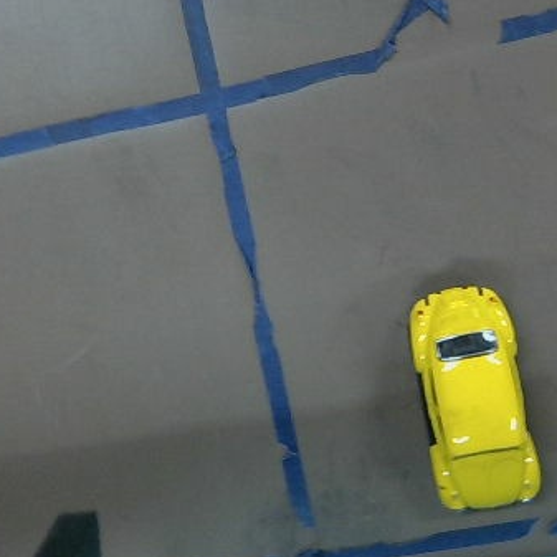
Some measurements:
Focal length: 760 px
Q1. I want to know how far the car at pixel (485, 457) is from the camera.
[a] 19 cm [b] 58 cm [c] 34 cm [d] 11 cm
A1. [c] 34 cm

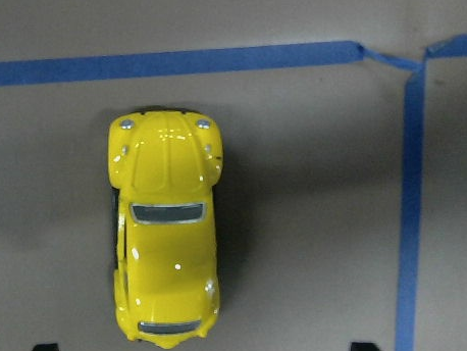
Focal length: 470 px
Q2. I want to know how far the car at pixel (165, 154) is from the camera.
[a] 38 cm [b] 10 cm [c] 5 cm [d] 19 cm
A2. [d] 19 cm

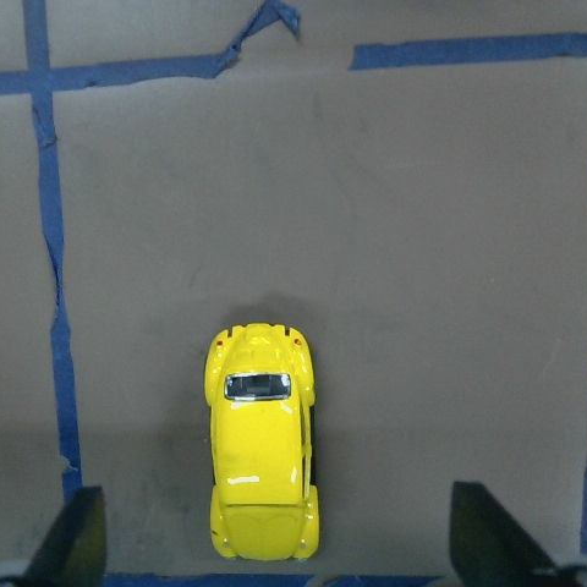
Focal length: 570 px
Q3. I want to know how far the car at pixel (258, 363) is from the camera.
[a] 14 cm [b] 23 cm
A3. [b] 23 cm

